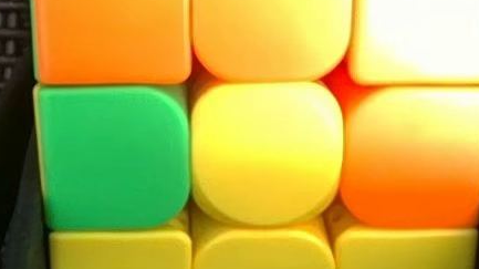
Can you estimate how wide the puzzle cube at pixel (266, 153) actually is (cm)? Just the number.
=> 2.0
